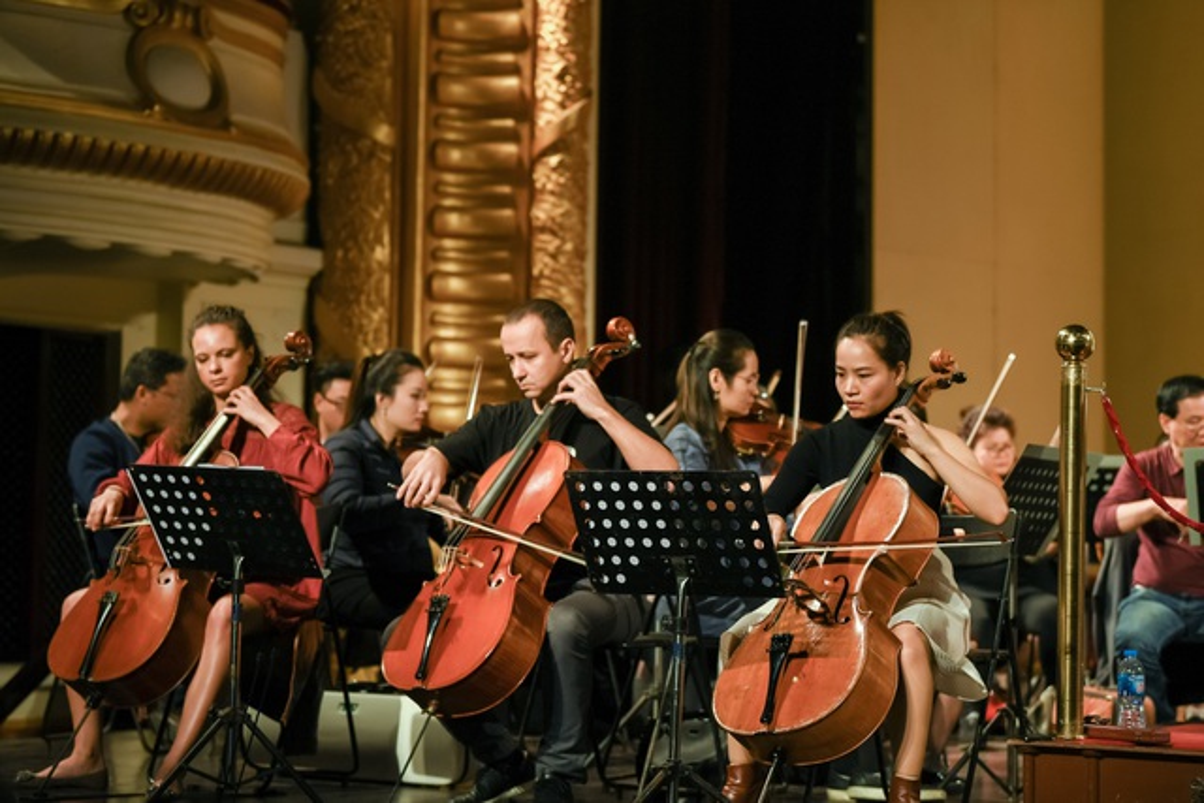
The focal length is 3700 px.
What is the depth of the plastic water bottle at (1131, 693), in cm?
892.9
